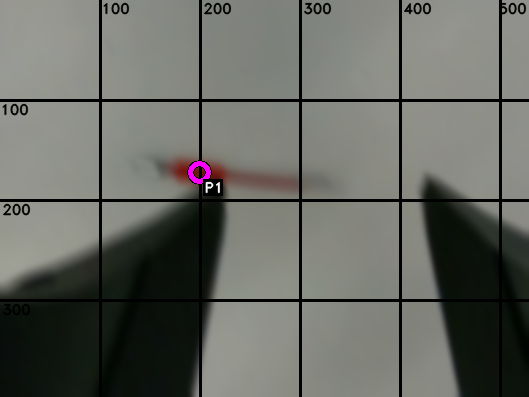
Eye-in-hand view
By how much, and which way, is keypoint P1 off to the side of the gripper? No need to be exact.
Left: 76 millimeters.
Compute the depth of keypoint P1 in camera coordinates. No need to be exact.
Approximately 285 millimeters.
